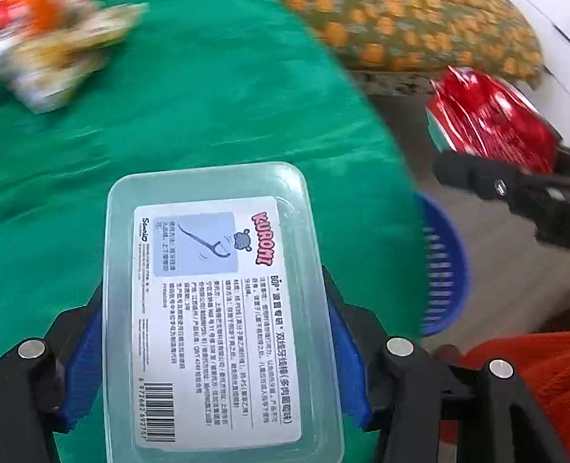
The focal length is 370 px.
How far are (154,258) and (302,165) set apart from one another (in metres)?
0.15

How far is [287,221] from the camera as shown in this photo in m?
0.10

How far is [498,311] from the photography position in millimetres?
860

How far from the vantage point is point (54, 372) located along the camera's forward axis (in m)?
0.07

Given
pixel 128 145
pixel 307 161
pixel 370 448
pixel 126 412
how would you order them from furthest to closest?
pixel 307 161, pixel 128 145, pixel 370 448, pixel 126 412

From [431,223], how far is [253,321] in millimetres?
573

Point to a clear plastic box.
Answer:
(218, 314)

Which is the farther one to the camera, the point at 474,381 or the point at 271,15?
the point at 271,15

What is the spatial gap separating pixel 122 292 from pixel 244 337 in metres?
0.03

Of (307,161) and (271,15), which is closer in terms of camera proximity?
(307,161)

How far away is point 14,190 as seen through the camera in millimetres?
161

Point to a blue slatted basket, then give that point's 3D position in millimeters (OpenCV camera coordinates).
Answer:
(444,266), at (273, 65, 589)

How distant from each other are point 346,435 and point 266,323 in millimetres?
107

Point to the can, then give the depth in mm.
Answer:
(489, 122), 158 mm

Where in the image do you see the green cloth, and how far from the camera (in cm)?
[38,266], 14.8 cm

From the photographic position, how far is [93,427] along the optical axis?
0.401 ft

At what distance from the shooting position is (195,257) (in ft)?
0.31

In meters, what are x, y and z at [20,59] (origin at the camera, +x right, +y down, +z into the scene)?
(-0.166, -0.108, 0.171)

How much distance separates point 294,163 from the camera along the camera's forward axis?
23.2 centimetres

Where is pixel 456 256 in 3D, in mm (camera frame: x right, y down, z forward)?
(286, 48, 567)

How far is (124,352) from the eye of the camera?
83 mm
